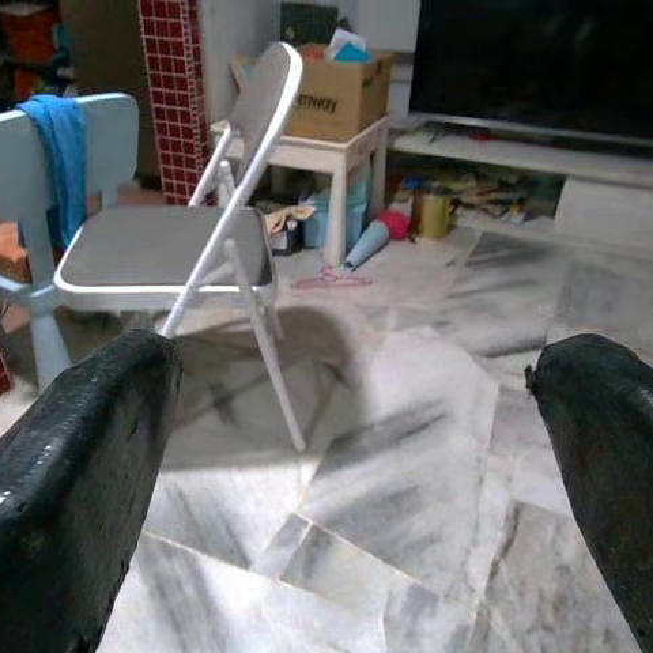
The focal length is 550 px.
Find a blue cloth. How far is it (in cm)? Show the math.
Location: (59, 116)
Edges: (46, 93), (80, 225)
Apparent span = sqrt((80 - 46)^2 + (225 - 93)^2) = 136 px
True span: about 24.9 cm
Depth = focal length * true span / apparent span = 550 * 24.9 / 136 = 100.7 cm
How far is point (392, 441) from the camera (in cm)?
119.7
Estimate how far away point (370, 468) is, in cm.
113.1
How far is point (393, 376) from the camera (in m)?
1.38
